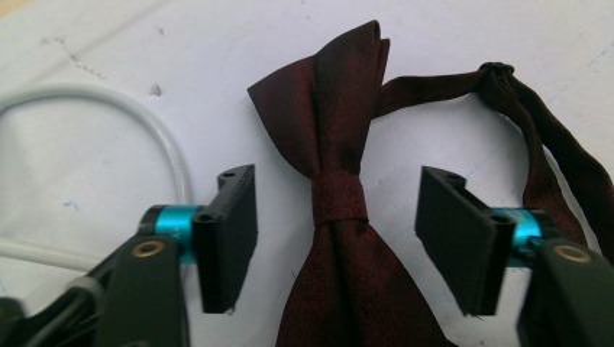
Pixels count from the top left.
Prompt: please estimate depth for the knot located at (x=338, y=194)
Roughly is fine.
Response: Close to 3 in.

